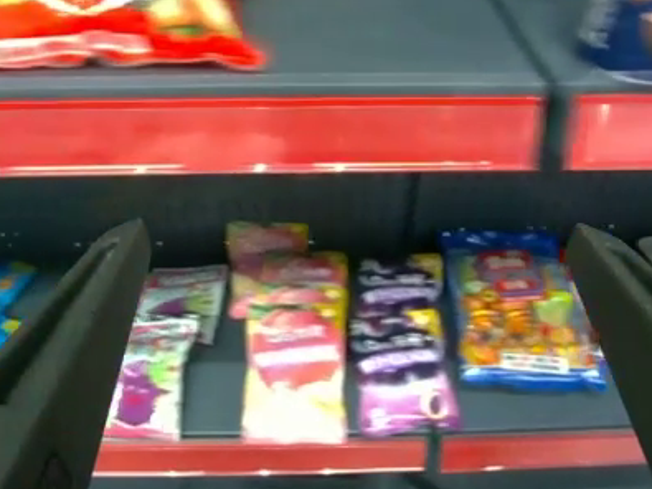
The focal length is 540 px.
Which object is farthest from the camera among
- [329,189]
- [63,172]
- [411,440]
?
[329,189]

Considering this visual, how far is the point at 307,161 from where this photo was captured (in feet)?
0.990

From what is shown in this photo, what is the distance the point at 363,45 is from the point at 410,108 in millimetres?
69

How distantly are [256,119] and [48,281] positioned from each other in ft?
1.922

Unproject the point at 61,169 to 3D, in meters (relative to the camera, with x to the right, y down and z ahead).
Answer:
(-0.145, -0.041, 0.299)

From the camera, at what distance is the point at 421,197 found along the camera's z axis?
738 millimetres

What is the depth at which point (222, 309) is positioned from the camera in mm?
710

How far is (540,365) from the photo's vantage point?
0.620 meters

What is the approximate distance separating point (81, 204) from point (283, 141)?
1.749ft

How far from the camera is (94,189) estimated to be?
723 millimetres

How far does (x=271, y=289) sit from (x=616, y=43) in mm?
489

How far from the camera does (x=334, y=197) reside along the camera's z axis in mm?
734

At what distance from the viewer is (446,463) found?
60.1 centimetres

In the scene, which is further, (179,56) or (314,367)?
(314,367)

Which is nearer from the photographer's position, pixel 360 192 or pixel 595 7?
pixel 595 7

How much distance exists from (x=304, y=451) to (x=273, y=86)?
1.400 ft

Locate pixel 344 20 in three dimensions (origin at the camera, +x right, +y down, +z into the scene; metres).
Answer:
(0.012, -0.148, 0.367)

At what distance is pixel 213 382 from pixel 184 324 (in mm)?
79

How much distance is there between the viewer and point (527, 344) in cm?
63.7

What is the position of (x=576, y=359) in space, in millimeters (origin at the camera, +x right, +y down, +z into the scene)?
(290, 133, 628)

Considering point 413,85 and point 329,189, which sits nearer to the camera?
point 413,85

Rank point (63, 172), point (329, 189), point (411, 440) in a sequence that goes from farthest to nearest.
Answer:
point (329, 189) > point (411, 440) > point (63, 172)

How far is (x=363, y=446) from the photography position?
1.930 feet
